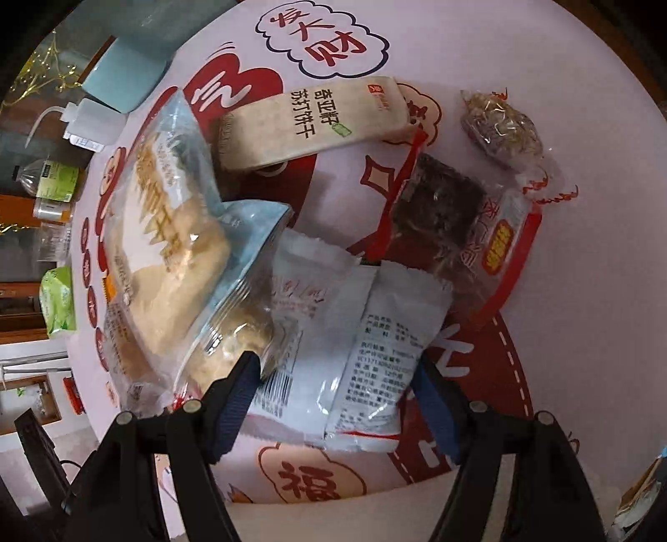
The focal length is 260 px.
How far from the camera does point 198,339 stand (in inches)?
4.62

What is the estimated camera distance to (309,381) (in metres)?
0.10

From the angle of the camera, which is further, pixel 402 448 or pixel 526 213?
pixel 402 448

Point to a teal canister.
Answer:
(125, 74)

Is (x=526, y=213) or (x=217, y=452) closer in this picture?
(x=217, y=452)

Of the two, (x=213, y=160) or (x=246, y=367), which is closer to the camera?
(x=246, y=367)

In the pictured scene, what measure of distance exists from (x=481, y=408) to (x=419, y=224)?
0.08m

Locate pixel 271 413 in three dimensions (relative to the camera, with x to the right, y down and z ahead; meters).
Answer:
(-0.029, 0.058, 0.104)

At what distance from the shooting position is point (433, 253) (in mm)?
121

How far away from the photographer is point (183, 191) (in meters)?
0.09

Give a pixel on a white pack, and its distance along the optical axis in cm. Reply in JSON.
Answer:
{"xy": [354, 346], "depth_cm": 9.8}

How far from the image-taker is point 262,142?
123 mm

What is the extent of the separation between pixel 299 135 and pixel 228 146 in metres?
0.04

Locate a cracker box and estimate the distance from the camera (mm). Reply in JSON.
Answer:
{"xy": [309, 120], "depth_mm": 120}

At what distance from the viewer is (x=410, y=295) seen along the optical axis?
0.347 ft

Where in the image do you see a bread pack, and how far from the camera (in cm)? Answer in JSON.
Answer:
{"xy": [171, 241], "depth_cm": 9.3}

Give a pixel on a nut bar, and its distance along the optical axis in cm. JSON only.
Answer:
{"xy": [500, 125], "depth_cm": 8.8}

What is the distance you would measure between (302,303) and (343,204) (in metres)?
0.06

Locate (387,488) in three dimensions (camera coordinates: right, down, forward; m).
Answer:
(0.036, 0.136, 0.130)

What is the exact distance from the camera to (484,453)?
50 millimetres

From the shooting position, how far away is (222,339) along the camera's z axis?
0.407 feet

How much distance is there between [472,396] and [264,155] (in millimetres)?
177
